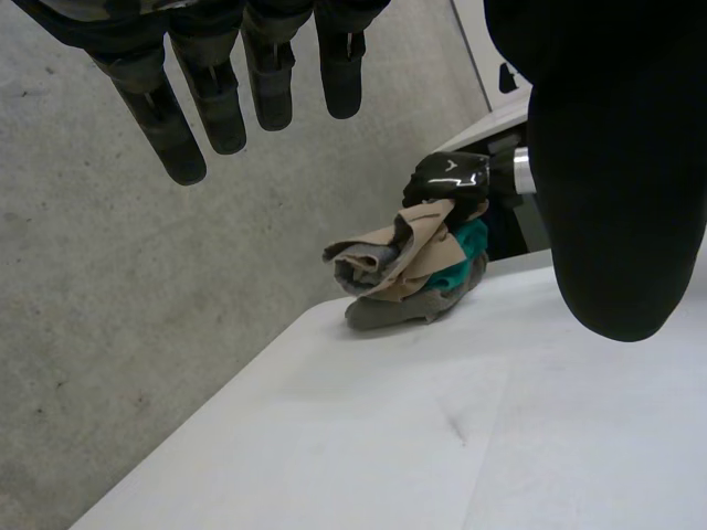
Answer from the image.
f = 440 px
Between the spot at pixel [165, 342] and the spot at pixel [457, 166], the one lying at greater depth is the spot at pixel [165, 342].
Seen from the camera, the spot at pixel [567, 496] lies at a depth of 12 in.
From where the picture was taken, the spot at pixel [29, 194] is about 24 in away.
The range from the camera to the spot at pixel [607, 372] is 16 in.
